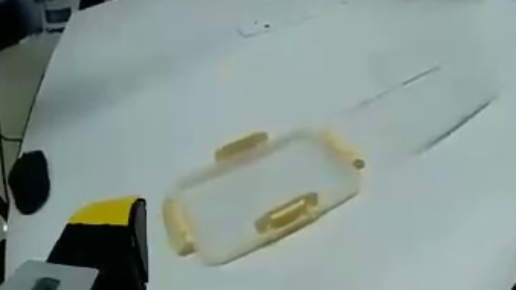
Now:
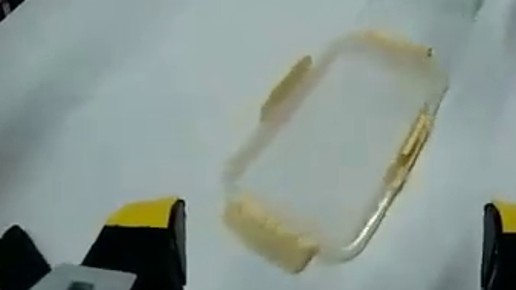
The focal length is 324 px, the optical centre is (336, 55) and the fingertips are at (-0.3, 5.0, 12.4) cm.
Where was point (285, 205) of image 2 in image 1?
[195, 217]
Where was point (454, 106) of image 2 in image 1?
[350, 209]
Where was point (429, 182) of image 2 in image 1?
[292, 250]
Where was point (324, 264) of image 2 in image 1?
[198, 261]
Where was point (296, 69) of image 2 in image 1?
[251, 137]
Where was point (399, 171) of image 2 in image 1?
[268, 229]
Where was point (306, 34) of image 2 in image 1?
[288, 115]
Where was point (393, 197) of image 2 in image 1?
[261, 246]
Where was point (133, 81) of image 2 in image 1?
[162, 101]
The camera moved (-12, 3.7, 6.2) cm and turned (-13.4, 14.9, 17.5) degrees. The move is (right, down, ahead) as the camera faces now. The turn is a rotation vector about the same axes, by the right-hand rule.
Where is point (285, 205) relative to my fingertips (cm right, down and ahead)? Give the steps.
Same point in image 1: (195, 217)
Lens distortion: too large to triangulate
Depth ≈ 19.2 cm
Right of the camera ≈ -3.3 cm
Down from the camera ≈ 9.7 cm
Offset = (right, down, depth) − fingertips = (-3.3, 9.7, 19.2) − (-0.3, 5.0, 12.4) = (-3.0, 4.7, 6.8) cm
Between the fingers? no
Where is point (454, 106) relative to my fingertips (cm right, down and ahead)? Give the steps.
Same point in image 1: (350, 209)
Lens distortion: significant, but it mostly cancels in the depth
Corrected for the turn = (350, 209) rotated by (13.4, -14.9, -17.5) degrees = (300, 127)
Disparity in x = 300 − 454 = -154 px
Pixels from centre = 300 − 336 = -36 px
Depth = (focal length × move right − pixels from centre × move ahead) / disparity = (324 × (-12) − (-36) × 6.2) / (-154) = (-3888 − (-223.2)) / (-154) = -3664.8 / (-154) = 23.8 cm
Right of the camera ≈ 9.1 cm
Down from the camera ≈ 3.9 cm
Offset = (right, down, depth) − fingertips = (9.1, 3.9, 23.8) − (-0.3, 5.0, 12.4) = (9.4, -1.1, 11.4) cm
Between the fingers? no
